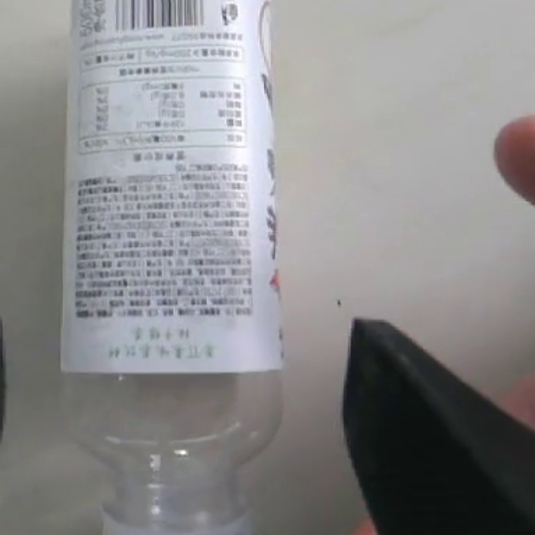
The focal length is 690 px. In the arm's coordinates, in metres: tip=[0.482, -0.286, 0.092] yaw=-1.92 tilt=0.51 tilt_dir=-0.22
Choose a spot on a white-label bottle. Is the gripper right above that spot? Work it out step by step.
White-label bottle: at (172, 337)
Spot straight below the gripper: (197, 341)
Error right in the picture ≈ -0.006 m
Error up in the picture ≈ 0.001 m
Picture right, in the arm's axes = (cos(yaw), sin(yaw)) = (cos(-1.92), sin(-1.92)) = (-0.342, -0.940)
Picture up, in the arm's axes = (-sin(yaw), cos(yaw)) = (0.940, -0.342)
Move = error right × picture right + error up × picture up = -0.006 × (-0.342, -0.940) + 0.001 × (0.940, -0.342) = (0.003, 0.005) m
Target = tip + move = (0.482, -0.286) + (0.003, 0.005) = (0.485, -0.281) m
Length of the move = √(0.003² + 0.005²) = 0.006 m
Lined up (within 0.02 m)? 0.006 < 0.02, so yes
